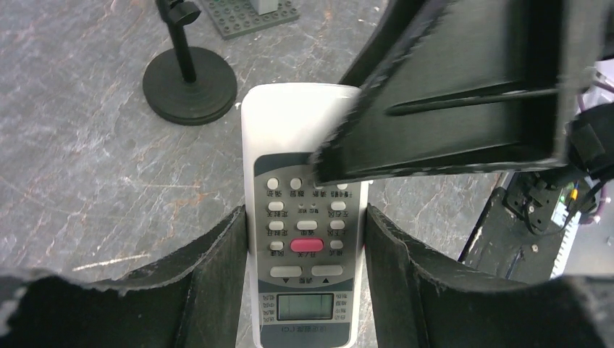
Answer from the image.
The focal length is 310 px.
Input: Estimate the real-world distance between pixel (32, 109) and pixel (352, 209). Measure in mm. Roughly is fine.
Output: I'd say 413 mm.
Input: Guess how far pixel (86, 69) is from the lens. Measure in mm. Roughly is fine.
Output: It's 385 mm away.
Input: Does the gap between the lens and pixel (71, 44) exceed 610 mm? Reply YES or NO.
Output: NO
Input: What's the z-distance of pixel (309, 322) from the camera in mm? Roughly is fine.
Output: The depth is 152 mm.
